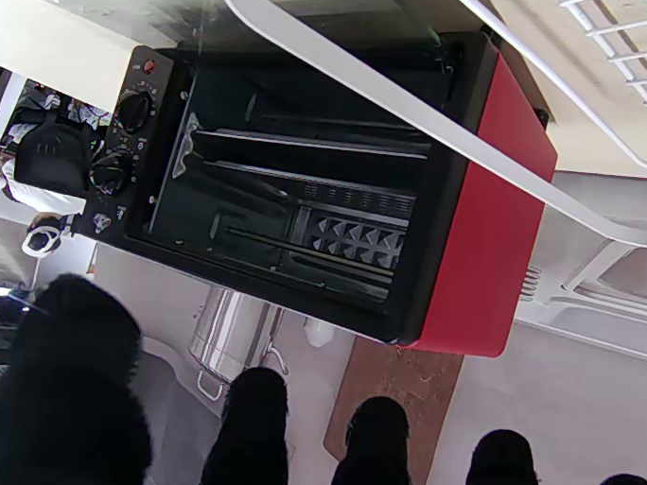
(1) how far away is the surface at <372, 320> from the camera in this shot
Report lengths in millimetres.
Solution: about 269 millimetres
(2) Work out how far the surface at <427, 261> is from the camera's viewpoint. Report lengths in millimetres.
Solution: about 263 millimetres
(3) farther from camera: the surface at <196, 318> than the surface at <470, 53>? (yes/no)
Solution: yes
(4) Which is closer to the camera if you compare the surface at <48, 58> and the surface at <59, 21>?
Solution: the surface at <59, 21>
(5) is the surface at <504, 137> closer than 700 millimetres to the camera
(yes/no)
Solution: yes
